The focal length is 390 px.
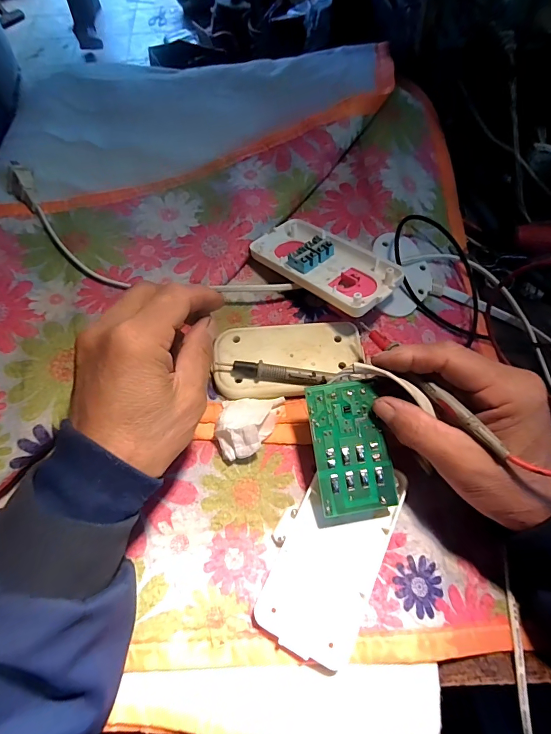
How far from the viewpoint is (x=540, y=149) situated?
0.415 metres

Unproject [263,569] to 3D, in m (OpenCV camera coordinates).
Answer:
(-0.008, 0.134, 0.260)

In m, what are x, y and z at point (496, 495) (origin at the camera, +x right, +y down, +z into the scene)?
(0.124, 0.072, 0.220)

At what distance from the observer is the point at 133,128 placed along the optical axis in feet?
1.374

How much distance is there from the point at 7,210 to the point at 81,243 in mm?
76

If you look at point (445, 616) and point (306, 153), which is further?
point (306, 153)

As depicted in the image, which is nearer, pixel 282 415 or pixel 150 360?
pixel 150 360

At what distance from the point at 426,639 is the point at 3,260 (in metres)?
0.419

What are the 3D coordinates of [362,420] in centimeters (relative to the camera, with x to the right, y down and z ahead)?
(5.8, 3.5, 26.1)

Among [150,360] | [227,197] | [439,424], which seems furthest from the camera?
[227,197]

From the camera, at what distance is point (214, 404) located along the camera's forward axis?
0.967ft

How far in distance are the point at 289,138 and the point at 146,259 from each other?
185mm

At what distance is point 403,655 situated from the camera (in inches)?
9.23

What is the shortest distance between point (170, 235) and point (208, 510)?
0.781ft

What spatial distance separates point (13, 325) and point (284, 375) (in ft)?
0.700

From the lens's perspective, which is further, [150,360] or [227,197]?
[227,197]

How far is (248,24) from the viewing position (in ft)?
5.283

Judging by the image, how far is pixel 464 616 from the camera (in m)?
0.255

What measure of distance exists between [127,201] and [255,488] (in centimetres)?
29.1

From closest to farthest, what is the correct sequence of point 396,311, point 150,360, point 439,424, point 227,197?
1. point 150,360
2. point 439,424
3. point 396,311
4. point 227,197

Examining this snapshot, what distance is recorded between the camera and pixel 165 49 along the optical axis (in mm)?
1719

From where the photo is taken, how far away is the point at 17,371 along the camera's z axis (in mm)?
286

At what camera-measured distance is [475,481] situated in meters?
0.222
